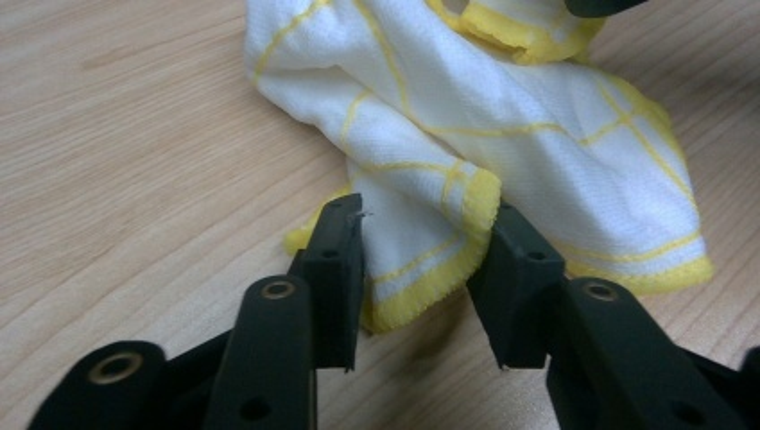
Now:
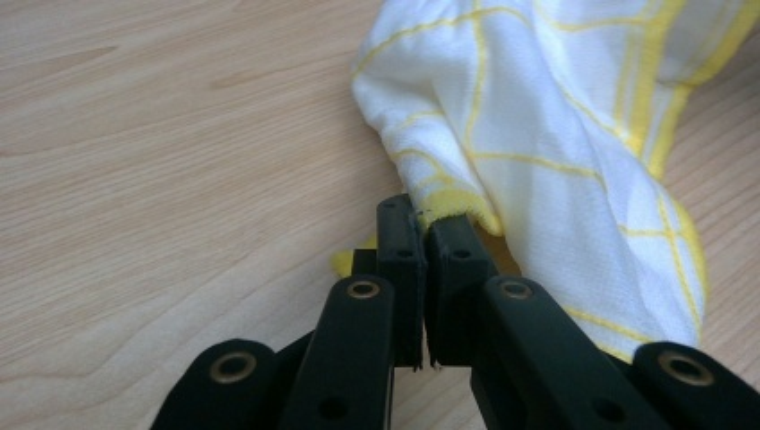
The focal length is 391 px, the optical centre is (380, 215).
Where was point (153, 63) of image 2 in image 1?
[18, 45]
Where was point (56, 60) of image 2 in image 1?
out of view
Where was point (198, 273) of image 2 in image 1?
[51, 275]
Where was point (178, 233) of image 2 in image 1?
[32, 232]
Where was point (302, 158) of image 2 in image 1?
[179, 136]
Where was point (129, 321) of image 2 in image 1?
out of view
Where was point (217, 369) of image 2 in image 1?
on the gripper
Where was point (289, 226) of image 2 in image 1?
[159, 212]
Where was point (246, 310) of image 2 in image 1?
[103, 312]
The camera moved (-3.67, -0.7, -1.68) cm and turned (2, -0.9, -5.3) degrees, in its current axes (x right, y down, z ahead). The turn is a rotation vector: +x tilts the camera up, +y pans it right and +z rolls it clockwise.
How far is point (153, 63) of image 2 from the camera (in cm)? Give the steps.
Match in image 1: (18, 45)
Lens distortion: small
Corrected for the turn = (18, 45) rotated by (-2, 0.9, 5.3) degrees = (51, 32)
Shift in x = 51 - 153 = -102 px
Pixels from centre = 51 - 380 = -329 px
Depth = (focal length * move right - pixels from centre * move ahead) / shift = (391 * (-3.67) - (-329) * (-1.68)) / (-102) = (-1434.97 - 552.72) / (-102) = -1987.69 / (-102) = 19.5 cm
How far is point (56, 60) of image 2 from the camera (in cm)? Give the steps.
Match in image 1: out of view, so can't triangulate
Depth by eye: about 19.5 cm
